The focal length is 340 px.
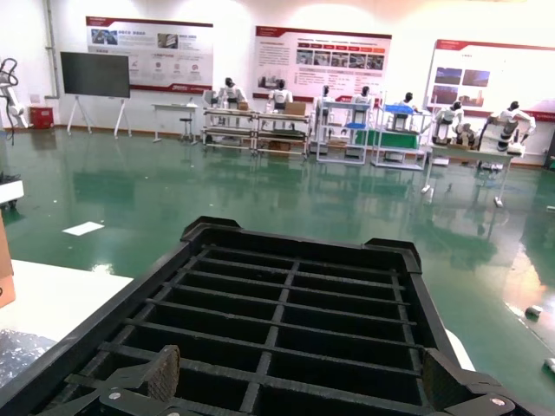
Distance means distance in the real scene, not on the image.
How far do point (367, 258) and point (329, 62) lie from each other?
6.96m

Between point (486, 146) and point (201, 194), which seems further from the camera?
point (486, 146)

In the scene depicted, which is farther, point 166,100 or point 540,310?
point 166,100

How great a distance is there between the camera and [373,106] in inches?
260.85

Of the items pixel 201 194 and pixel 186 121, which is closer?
pixel 201 194

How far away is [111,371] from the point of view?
0.999ft

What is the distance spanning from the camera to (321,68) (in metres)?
6.77

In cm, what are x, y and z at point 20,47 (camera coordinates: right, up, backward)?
(-503.1, 317.0, -653.1)

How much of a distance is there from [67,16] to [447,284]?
846.2 centimetres

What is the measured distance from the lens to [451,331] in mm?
1762

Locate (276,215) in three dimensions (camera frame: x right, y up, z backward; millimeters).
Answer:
(-32, -51, -3411)

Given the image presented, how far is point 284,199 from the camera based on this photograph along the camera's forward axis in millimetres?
4016

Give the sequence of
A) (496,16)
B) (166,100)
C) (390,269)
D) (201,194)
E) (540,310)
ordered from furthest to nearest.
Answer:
(166,100)
(496,16)
(201,194)
(540,310)
(390,269)

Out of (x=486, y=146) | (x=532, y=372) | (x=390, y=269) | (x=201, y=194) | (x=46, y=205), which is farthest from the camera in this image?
(x=486, y=146)

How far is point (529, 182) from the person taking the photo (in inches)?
245.01

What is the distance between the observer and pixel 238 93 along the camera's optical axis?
6.79 m

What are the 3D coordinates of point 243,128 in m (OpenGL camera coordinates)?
(-0.722, 1.632, -6.806)

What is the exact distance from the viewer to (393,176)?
5903 millimetres

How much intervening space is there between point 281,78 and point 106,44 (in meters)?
3.74

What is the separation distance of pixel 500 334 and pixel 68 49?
8667 millimetres

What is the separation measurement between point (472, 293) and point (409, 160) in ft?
17.36

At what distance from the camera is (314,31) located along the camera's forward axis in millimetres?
6624

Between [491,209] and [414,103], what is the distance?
10.259 ft
